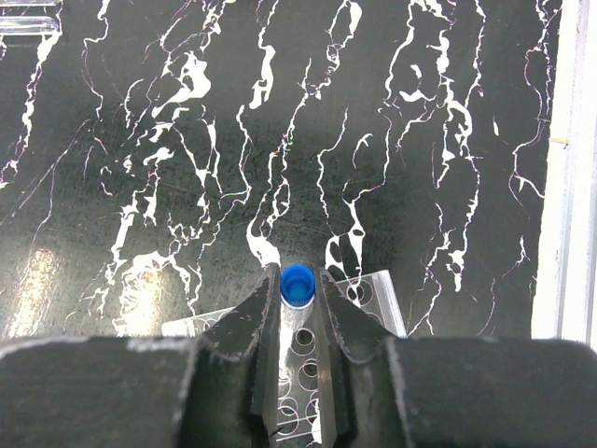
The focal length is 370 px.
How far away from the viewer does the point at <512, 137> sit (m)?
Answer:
about 0.251 m
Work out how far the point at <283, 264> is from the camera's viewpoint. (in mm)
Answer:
about 245 mm
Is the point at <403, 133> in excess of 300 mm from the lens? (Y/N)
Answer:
N
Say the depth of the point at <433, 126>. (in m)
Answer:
about 0.256 m
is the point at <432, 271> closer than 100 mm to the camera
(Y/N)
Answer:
N
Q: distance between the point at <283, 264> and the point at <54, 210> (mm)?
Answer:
about 171 mm
